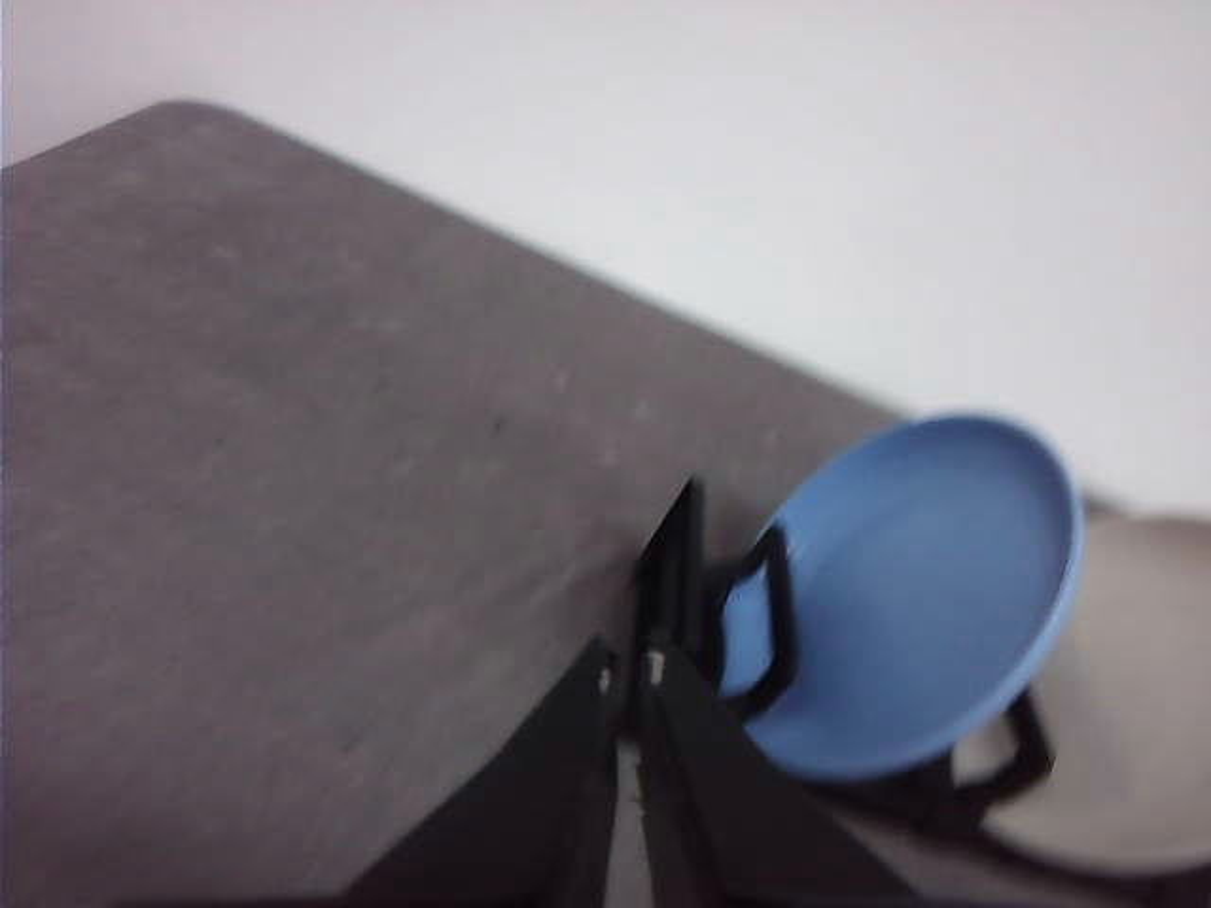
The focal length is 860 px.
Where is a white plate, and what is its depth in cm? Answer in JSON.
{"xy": [1121, 689], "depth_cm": 44.8}
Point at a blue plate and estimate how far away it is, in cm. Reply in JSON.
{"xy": [935, 538], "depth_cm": 42.7}
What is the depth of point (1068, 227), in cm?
70.9
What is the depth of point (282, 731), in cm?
34.7
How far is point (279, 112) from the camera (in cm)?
74.7
